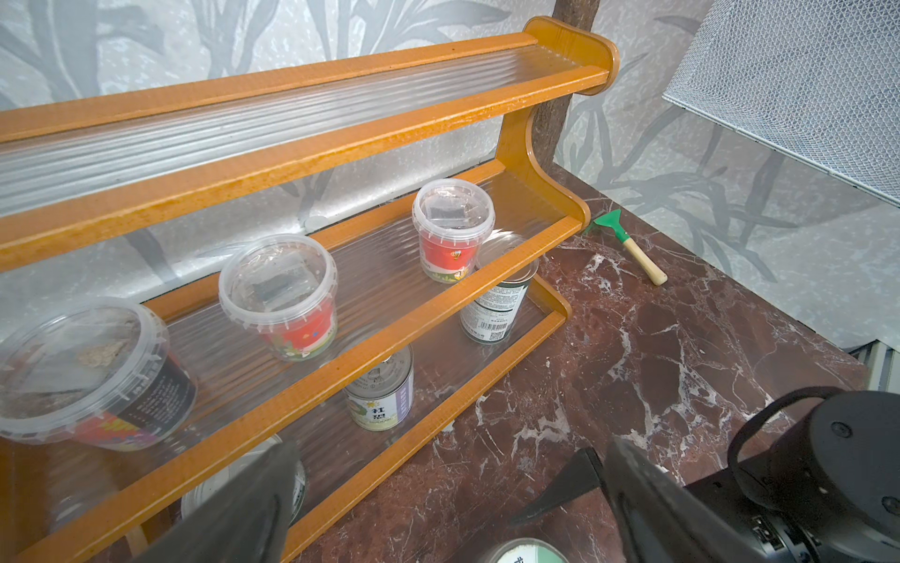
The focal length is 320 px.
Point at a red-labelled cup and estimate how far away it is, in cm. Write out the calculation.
Location: (451, 206)
Endpoints: (419, 236), (494, 221)
Span in the image = √((494 - 419)² + (236 - 221)²) = 76 px
True span ≈ 6.2 cm
Depth = focal length · true span / span in the image = 320 · 6.2 / 76 = 26.1 cm
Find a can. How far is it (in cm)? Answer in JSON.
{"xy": [489, 315], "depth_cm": 37.2}
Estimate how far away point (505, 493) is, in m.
0.332
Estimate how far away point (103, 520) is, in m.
0.167
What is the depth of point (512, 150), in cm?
40.2
